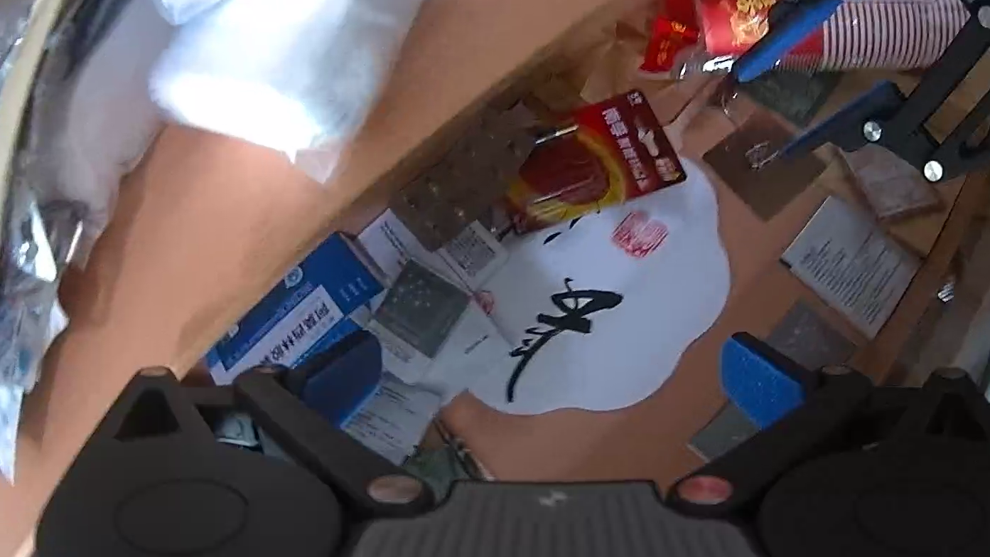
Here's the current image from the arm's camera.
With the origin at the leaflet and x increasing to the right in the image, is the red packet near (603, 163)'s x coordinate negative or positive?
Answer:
Negative
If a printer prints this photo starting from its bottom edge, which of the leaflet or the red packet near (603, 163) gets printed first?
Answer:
The leaflet
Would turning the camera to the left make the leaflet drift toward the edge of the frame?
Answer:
Yes
